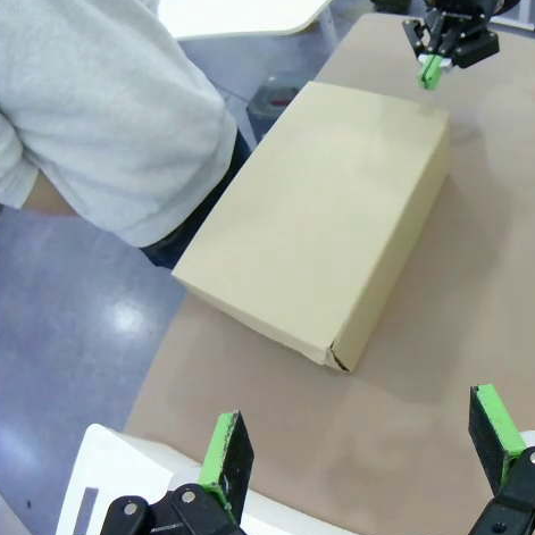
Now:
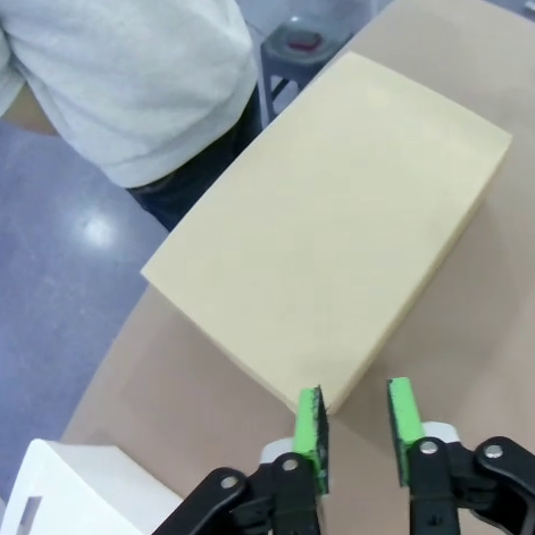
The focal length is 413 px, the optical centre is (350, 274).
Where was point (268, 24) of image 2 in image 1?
[249, 90]
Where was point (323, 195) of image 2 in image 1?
[305, 188]
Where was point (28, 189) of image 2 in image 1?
[55, 279]
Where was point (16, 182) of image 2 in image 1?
[42, 275]
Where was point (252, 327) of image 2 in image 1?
[264, 293]
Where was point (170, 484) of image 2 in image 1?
hidden
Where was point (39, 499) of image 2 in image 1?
[96, 491]
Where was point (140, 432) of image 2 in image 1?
[186, 427]
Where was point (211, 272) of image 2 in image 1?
[227, 260]
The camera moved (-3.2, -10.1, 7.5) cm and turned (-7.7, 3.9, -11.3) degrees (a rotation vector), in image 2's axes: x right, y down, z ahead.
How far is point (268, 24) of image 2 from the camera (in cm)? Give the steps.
Same point in image 1: (249, 90)
Lens distortion: too large to triangulate
Depth by eye ≈ 179.7 cm
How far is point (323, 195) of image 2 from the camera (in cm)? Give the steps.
Same point in image 1: (305, 188)
Lens distortion: small
With the camera's turn undone = (305, 188) rotated by (7.7, -3.9, 11.3) degrees = (298, 117)
Shift in y = 117 - 195 = -78 px
Pixels from centre = 117 - 274 = -157 px
Depth = (focal length * move down - pixels from centre * move ahead) / shift = (413 * (-10.1) - (-157) * 7.5) / (-78) = (-4171.3 - (-1177.5)) / (-78) = -2993.8 / (-78) = 38.4 cm
